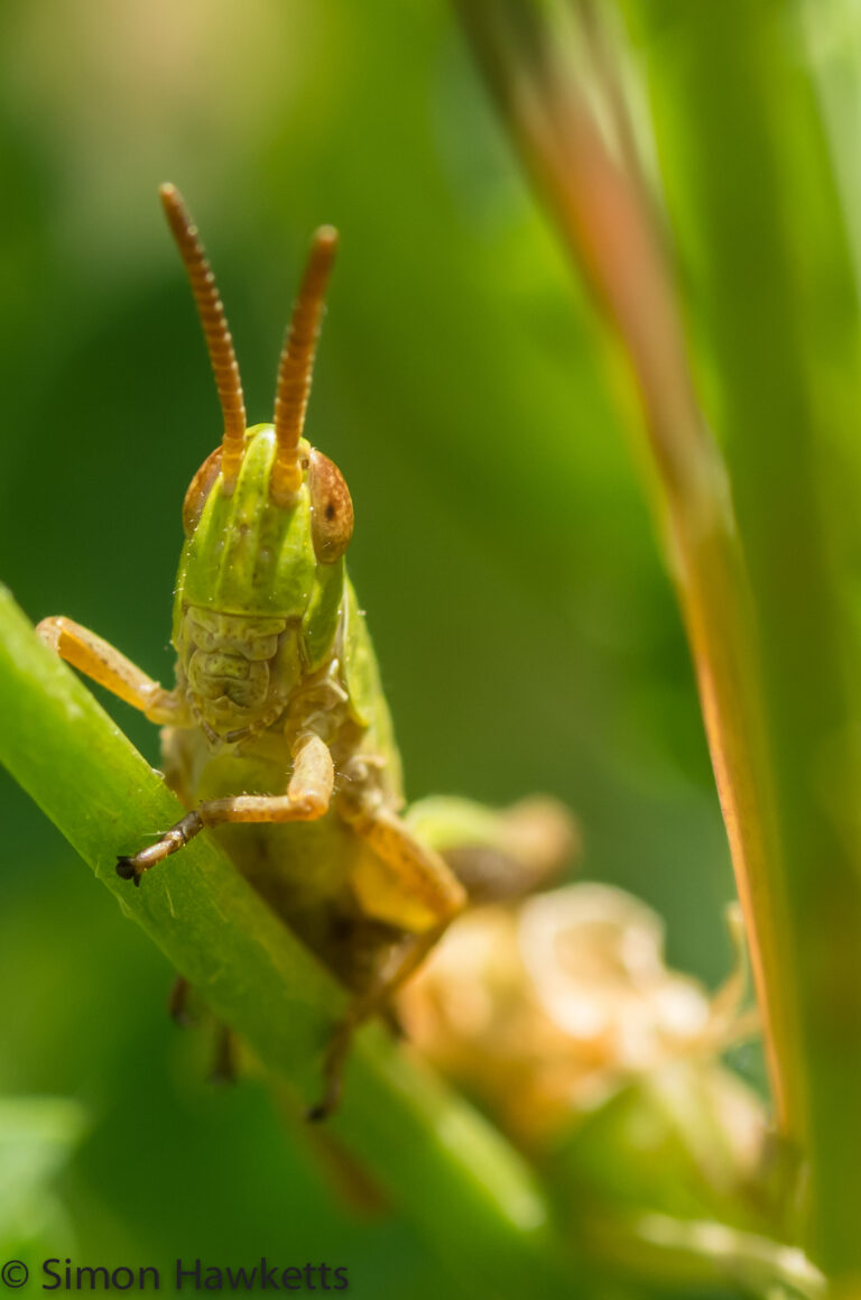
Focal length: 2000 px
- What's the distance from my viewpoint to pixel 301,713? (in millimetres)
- Maybe 33 mm.
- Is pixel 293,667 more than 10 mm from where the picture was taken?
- Yep
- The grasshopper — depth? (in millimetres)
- Around 33 mm.
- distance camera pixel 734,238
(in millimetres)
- Around 28 mm.
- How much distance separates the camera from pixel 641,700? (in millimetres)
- It's roughly 42 mm from the lens.
